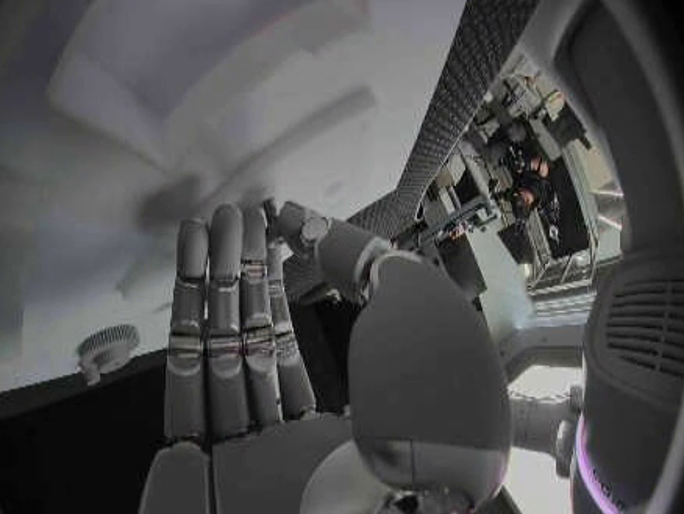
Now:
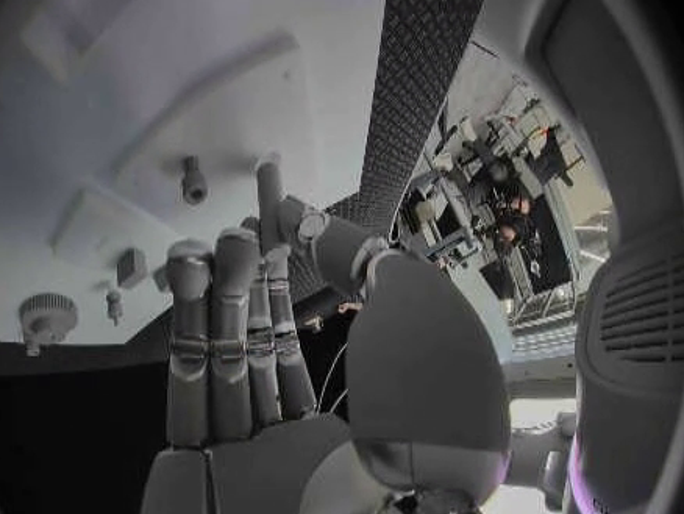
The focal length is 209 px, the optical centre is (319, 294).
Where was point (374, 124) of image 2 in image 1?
[420, 138]
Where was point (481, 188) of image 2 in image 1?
[499, 148]
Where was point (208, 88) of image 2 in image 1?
[294, 139]
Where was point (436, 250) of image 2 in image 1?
[455, 218]
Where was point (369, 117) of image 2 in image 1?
[417, 133]
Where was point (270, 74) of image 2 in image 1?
[349, 120]
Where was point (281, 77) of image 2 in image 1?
[357, 121]
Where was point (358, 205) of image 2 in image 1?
[393, 197]
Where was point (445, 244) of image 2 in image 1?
[464, 211]
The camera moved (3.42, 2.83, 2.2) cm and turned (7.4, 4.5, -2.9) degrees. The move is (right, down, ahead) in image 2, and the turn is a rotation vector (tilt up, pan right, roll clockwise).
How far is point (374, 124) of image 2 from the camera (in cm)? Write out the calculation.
Same point in image 1: (420, 138)
Lens distortion: too large to triangulate
Depth ≈ 14.8 cm
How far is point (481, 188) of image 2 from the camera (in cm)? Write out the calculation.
Same point in image 1: (499, 148)
Lens distortion: too large to triangulate
Depth ≈ 195.8 cm
